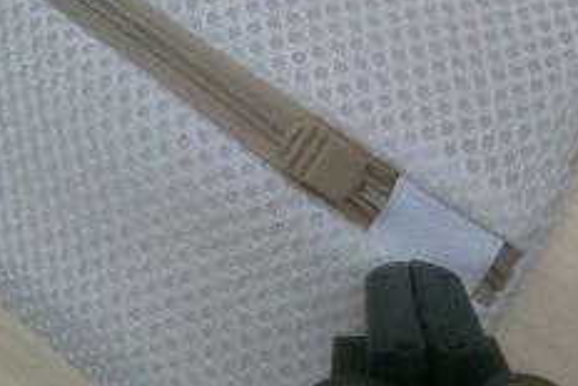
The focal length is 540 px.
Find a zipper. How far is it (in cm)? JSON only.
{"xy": [282, 133], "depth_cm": 12.4}
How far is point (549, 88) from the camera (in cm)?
12.1
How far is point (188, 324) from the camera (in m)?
0.109
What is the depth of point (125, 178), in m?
0.117
